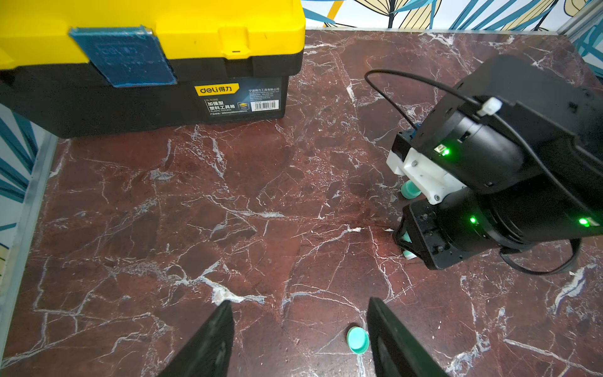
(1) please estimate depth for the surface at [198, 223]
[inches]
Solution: 11.5
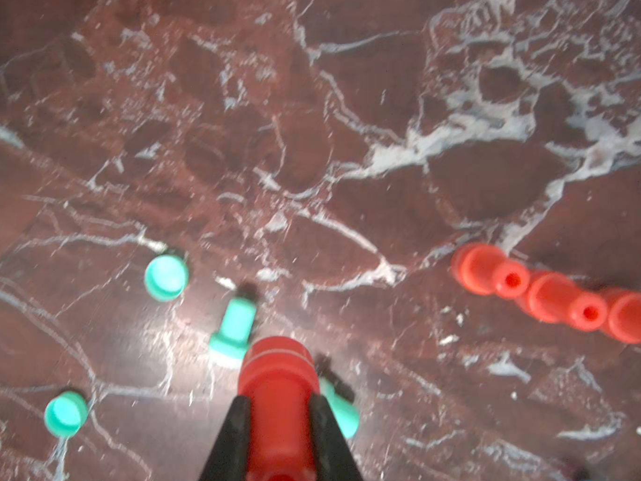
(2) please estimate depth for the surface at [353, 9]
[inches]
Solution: 7.3
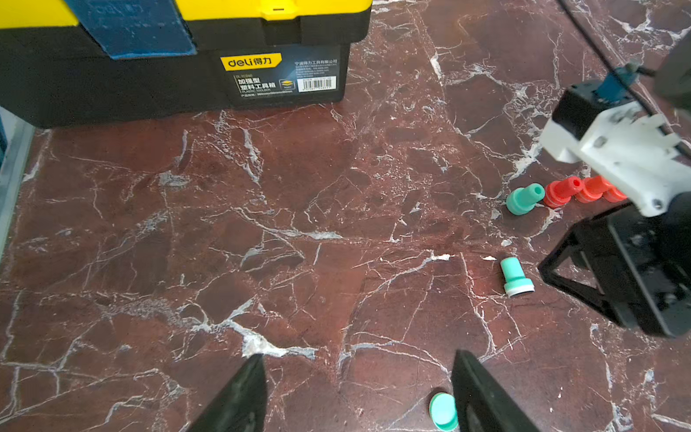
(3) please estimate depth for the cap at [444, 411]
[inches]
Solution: 10.6
